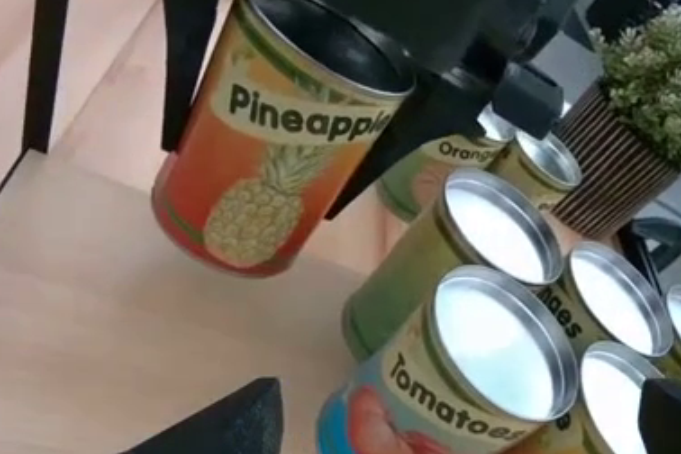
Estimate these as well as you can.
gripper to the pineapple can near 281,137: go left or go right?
left
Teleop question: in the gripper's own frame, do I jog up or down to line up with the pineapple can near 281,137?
up
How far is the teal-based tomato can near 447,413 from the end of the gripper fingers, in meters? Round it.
0.10 m
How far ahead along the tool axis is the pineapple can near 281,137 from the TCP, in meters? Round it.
0.11 m
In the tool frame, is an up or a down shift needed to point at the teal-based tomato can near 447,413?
down
